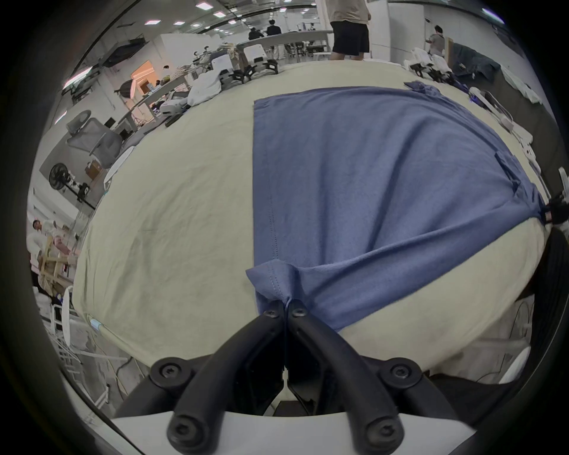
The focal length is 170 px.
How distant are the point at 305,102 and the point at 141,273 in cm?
40.3

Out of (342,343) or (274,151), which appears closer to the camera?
(342,343)

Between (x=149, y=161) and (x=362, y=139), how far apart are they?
49.0 centimetres

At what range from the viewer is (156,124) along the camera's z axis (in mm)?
577

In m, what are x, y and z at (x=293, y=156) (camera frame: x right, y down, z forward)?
(0.010, -0.087, 0.192)

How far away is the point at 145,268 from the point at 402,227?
278mm

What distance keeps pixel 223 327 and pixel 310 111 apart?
328 mm

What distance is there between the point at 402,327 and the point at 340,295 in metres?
0.056

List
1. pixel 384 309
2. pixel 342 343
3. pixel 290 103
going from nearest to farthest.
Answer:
pixel 342 343 → pixel 384 309 → pixel 290 103

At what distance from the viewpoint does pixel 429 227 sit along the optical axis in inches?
4.33

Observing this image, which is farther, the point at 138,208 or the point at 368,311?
the point at 138,208

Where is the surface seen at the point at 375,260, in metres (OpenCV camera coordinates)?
(0.066, 0.024, 0.110)

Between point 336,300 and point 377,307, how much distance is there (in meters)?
0.032

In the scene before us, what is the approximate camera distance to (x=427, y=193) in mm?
125

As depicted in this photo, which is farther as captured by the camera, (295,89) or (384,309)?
(295,89)

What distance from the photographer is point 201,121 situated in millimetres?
358

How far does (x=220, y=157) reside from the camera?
0.746 ft

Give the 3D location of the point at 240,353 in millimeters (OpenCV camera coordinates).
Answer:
(-19, 53, 57)

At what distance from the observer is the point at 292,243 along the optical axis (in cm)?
13.7

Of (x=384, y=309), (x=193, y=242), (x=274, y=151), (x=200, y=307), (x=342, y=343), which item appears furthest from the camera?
(x=274, y=151)

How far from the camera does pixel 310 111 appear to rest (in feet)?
0.817

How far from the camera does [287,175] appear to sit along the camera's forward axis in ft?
0.580

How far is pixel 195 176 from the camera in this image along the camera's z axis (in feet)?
0.719
